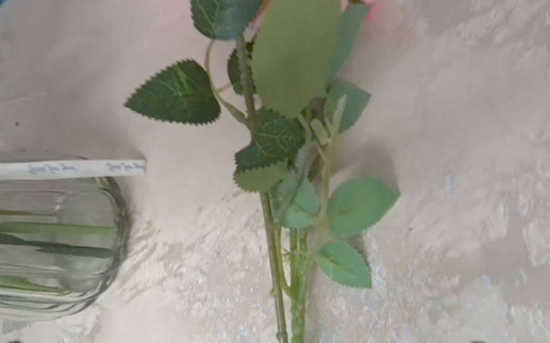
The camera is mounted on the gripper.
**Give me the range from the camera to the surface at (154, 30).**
31.6 centimetres

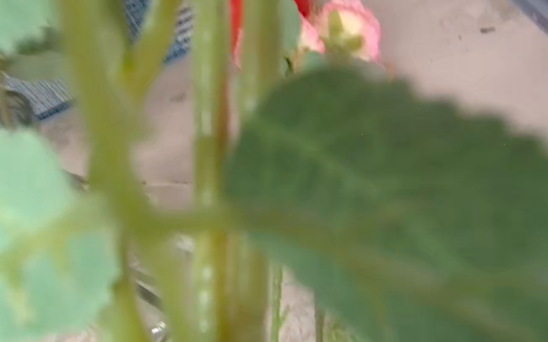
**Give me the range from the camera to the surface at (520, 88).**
37.7 centimetres

